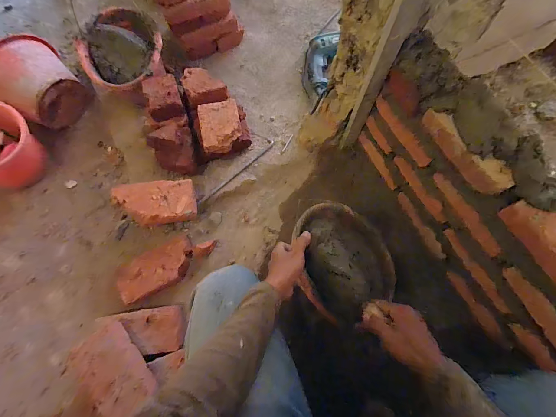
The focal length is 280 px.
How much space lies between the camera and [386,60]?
1.717 feet

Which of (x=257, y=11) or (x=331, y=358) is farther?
(x=257, y=11)

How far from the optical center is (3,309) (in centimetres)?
72.3

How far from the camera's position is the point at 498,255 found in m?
0.522

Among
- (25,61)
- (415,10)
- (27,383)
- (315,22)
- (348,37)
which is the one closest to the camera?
(415,10)

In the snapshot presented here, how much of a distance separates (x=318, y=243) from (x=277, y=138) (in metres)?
0.416

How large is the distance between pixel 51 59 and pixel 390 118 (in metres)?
0.963

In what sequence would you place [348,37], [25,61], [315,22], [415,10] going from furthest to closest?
1. [315,22]
2. [25,61]
3. [348,37]
4. [415,10]

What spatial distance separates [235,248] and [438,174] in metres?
0.533

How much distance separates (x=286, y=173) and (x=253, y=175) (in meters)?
0.100

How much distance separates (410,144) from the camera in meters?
0.608

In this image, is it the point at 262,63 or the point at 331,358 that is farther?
the point at 262,63

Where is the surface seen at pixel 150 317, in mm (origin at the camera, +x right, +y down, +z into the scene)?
(-308, 262, 664)

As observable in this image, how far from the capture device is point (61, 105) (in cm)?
81.9

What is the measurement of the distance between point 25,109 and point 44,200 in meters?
0.262

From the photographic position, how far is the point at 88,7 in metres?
0.967

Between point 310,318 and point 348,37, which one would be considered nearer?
point 348,37

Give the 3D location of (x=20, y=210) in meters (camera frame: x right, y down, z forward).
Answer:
(-0.740, 0.007, 0.792)

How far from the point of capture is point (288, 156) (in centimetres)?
81.2

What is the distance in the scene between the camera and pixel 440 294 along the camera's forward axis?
69.2 centimetres

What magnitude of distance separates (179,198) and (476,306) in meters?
0.755

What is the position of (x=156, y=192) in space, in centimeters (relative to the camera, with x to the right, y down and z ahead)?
(-29.7, -3.9, 67.6)

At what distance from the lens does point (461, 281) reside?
664mm
